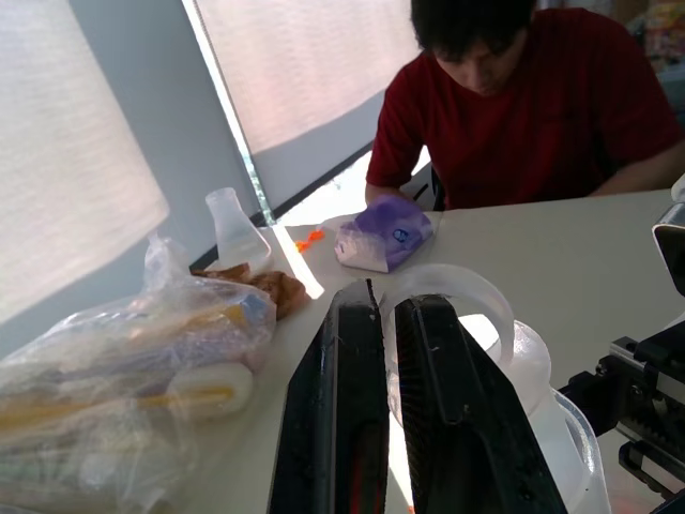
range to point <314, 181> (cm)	130.8
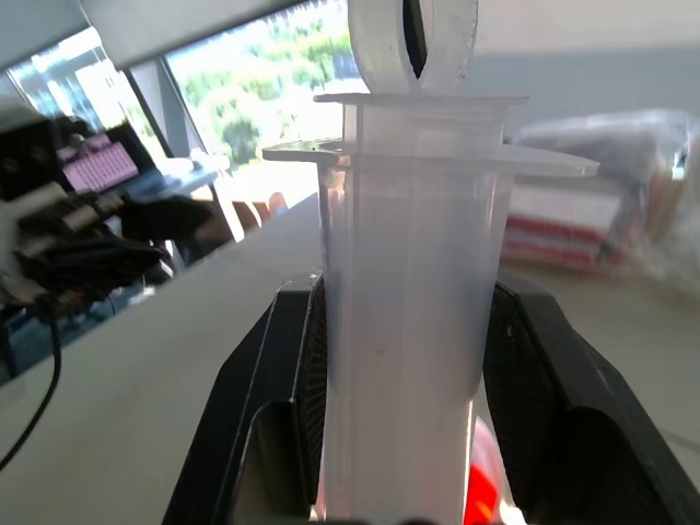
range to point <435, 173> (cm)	7.3
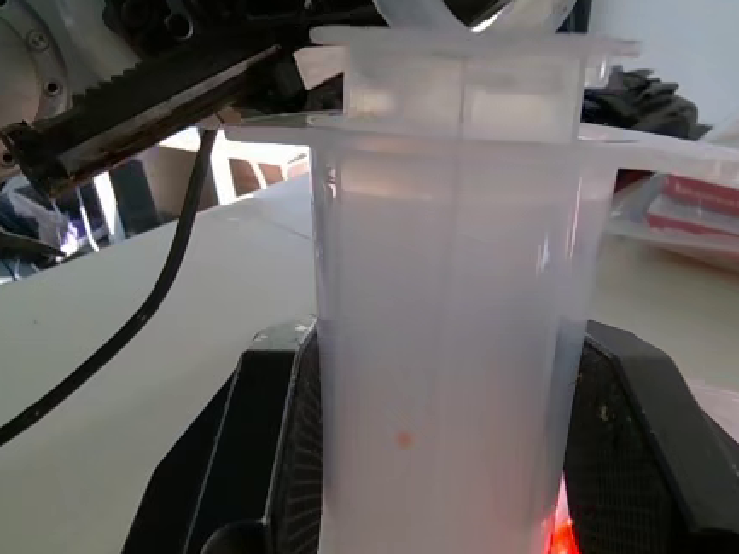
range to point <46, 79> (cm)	17.7
